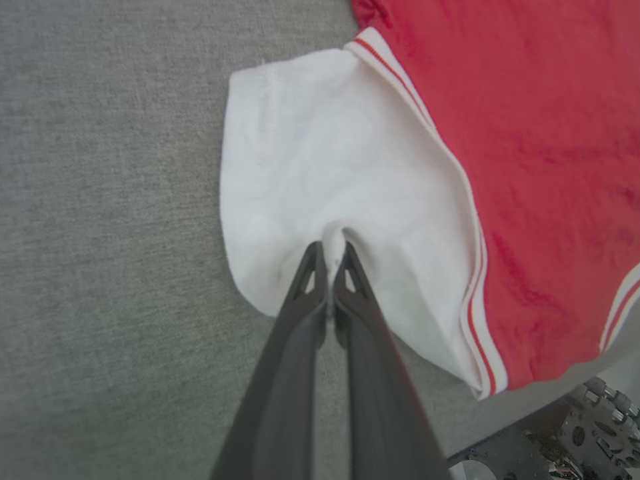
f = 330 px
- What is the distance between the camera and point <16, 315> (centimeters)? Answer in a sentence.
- From the lens, point <16, 315> is about 9.9cm away.
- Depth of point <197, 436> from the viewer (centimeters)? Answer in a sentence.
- From the look of it, point <197, 436> is 11.7cm from the camera.
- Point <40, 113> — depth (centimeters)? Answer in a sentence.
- Measured from the camera, point <40, 113> is 10.3cm away.
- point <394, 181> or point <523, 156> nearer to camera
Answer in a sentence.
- Comparing point <394, 181> and point <523, 156>, the smaller distance from the camera belongs to point <394, 181>.
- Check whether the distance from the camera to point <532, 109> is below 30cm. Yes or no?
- yes
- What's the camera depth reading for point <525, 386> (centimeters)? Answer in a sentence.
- Point <525, 386> appears at a camera distance of 16.4cm.
